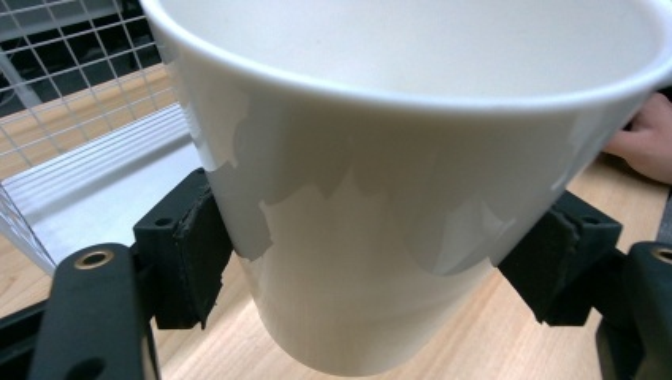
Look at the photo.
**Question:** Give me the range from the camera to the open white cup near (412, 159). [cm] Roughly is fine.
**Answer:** around 4 cm

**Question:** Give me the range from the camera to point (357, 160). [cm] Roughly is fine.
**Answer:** around 4 cm

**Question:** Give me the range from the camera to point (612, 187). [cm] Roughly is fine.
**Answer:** around 34 cm

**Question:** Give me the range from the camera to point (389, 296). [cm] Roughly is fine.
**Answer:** around 7 cm

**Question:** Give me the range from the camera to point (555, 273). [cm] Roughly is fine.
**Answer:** around 8 cm

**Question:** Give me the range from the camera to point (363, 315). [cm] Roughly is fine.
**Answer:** around 7 cm

